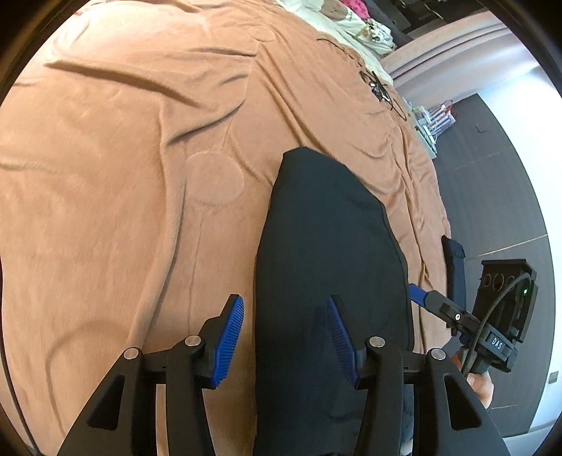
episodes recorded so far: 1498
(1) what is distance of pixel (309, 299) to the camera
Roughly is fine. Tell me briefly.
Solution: The depth is 14cm.
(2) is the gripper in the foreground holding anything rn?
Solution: No, its blue-tipped jaws are open with nothing clearly gripped between them.
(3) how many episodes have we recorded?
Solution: 1498 episodes
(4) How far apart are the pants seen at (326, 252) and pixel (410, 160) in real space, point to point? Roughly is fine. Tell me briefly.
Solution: roughly 48cm
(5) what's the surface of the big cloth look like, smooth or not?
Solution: Wrinkled, with raised folds
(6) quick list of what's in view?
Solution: A dark garment on a peach-coloured cloth, two black grippers with blue tips, part of a hand, and some other fabric at the top.
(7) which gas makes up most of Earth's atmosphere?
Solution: Nitrogen
